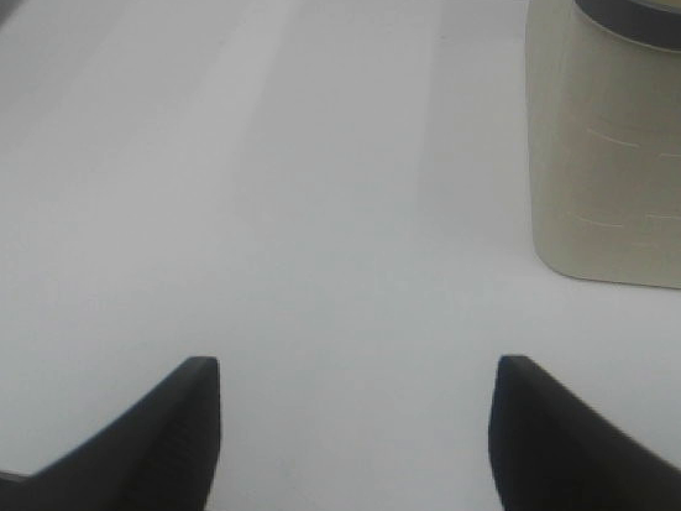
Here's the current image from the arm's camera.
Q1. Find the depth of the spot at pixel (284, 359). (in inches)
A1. Close to 15.7 inches.

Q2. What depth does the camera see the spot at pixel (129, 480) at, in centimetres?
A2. Close to 7.7 centimetres.

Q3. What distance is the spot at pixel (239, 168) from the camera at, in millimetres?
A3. About 508 millimetres.

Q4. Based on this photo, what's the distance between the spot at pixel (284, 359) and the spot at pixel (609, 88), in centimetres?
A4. Roughly 24.4 centimetres in a straight line.

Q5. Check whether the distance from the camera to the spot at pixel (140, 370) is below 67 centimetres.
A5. yep

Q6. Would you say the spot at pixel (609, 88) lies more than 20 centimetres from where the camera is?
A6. yep

